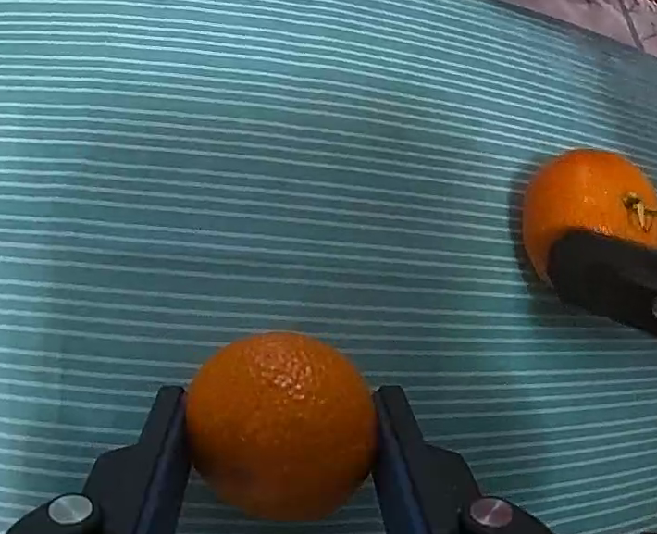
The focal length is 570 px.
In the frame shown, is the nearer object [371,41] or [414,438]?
[414,438]

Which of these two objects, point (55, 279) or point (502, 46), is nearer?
point (55, 279)

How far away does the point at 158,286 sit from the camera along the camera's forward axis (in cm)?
13.4

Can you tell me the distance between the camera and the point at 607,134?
0.194m

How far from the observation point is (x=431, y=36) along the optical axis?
18.1 centimetres

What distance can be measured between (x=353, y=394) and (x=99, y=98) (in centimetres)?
10.4

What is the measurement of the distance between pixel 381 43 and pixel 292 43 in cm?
3.0

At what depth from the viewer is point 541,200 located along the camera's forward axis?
0.488 feet

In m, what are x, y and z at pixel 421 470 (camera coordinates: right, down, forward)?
(0.016, 0.034, 0.092)

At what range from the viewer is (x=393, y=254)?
0.504 ft

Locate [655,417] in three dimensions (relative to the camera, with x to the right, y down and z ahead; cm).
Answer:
(11.2, 5.1, 16.6)

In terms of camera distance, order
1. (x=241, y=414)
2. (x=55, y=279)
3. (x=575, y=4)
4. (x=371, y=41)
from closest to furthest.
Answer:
(x=241, y=414), (x=55, y=279), (x=371, y=41), (x=575, y=4)

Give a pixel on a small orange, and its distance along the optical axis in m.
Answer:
(280, 437), 0.098 m

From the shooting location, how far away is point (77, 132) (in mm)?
138

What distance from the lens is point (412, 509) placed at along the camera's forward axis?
0.273 ft

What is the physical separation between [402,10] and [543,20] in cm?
6.5

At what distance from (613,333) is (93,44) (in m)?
0.184

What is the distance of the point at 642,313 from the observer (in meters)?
0.111
